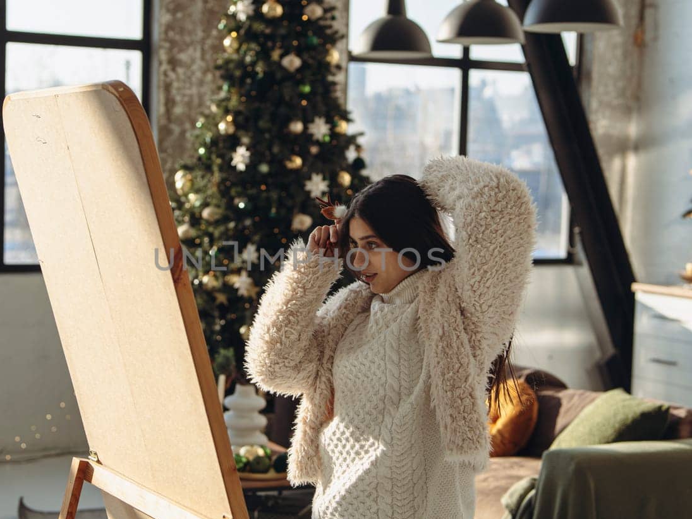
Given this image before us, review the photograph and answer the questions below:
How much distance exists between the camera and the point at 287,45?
5242 millimetres

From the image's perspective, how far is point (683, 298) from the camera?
637 centimetres

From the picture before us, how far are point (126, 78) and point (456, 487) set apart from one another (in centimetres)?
494

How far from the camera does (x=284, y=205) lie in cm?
526

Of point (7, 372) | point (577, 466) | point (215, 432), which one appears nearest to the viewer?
point (215, 432)

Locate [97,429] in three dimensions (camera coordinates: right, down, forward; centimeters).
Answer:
(-52, 35, 212)

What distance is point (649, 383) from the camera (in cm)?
659

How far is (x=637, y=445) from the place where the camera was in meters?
3.57

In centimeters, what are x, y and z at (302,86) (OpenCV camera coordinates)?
(-22, -89, 527)

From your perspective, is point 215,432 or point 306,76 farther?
point 306,76

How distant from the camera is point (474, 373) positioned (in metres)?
1.76

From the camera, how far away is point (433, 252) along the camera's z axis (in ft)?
6.05

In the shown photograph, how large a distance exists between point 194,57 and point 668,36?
3430mm

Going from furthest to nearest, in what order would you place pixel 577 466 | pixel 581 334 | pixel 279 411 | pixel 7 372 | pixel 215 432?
pixel 581 334 → pixel 7 372 → pixel 279 411 → pixel 577 466 → pixel 215 432

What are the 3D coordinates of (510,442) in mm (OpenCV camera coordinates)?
(714, 796, 4522)

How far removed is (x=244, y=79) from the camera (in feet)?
17.4

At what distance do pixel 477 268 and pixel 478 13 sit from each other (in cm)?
297

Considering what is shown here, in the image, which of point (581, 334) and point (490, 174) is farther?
point (581, 334)

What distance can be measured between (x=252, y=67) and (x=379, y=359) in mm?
3672

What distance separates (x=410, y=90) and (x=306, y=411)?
17.5ft

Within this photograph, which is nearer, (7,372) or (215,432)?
(215,432)

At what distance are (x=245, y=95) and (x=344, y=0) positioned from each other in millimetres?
1553

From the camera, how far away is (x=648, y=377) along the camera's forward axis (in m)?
6.60
